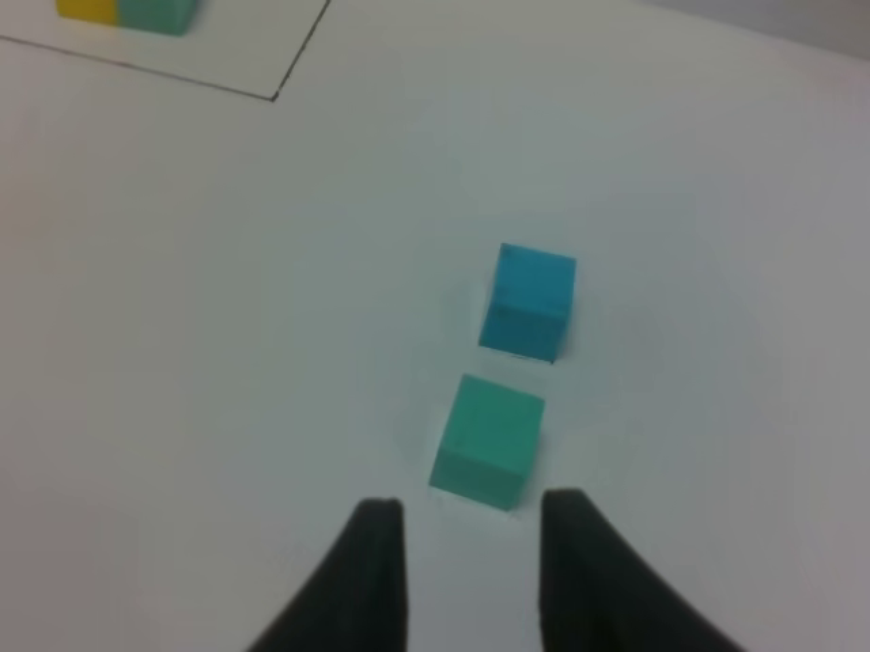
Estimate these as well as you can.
Question: how far away is the teal cube seen at column 487, row 440 from the camera in this shot
A rough figure will do. Tell me briefly.
Answer: Roughly 14 inches from the viewpoint.

Question: distance from the teal cube seen at column 487, row 440 to the blue cube seen at column 530, row 303? A rough figure will do. Answer in a sentence.
Answer: The distance is about 3 inches.

Question: Depth reading at the blue cube seen at column 530, row 303? A rough figure will do. Tell me briefly.
Answer: Around 16 inches.

